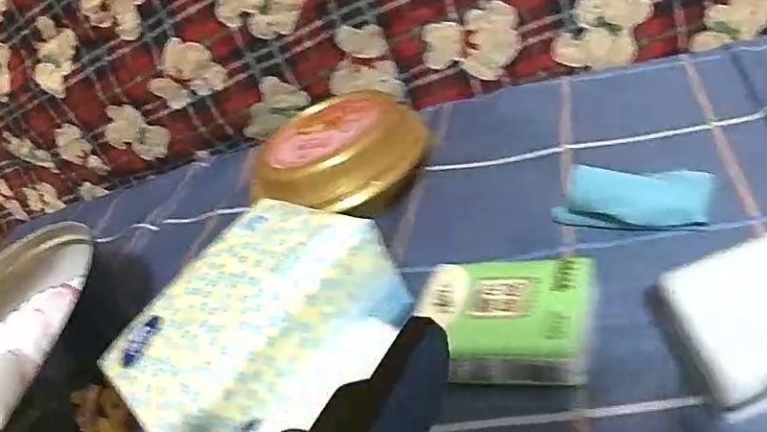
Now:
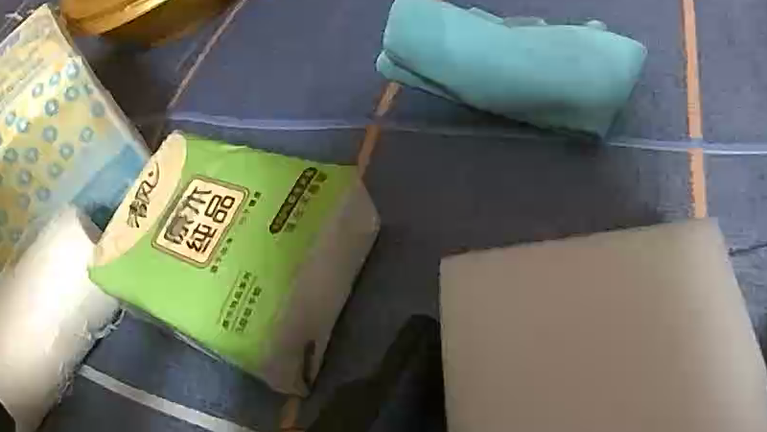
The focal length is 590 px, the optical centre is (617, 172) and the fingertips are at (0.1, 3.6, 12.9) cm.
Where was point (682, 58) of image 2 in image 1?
[729, 179]
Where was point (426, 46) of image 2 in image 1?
[595, 193]
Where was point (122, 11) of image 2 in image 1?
[333, 204]
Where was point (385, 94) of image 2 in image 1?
[565, 232]
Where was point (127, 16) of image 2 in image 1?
[341, 206]
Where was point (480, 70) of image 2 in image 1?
[631, 201]
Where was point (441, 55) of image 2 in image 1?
[605, 197]
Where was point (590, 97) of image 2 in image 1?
[693, 203]
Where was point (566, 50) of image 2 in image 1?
[673, 181]
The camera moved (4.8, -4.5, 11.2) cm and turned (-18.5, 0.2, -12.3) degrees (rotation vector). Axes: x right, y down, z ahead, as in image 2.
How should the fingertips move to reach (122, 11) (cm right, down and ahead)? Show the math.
Same point in image 1: (333, 204)
Lens distortion: too large to triangulate
Estimated depth ≈ 15.7 cm
Right of the camera ≈ -18.7 cm
Down from the camera ≈ -6.1 cm
Offset = (right, down, depth) - fingertips = (-18.7, -6.1, 15.7) - (0.1, 3.6, 12.9) = (-18.8, -9.7, 2.8) cm
Between the fingers? no
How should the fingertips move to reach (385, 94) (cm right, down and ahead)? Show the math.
Same point in image 1: (565, 232)
Lens distortion: too large to triangulate
Estimated depth ≈ 16.7 cm
Right of the camera ≈ -7.0 cm
Down from the camera ≈ -2.3 cm
Offset = (right, down, depth) - fingertips = (-7.0, -2.3, 16.7) - (0.1, 3.6, 12.9) = (-7.1, -5.9, 3.8) cm
Between the fingers? no
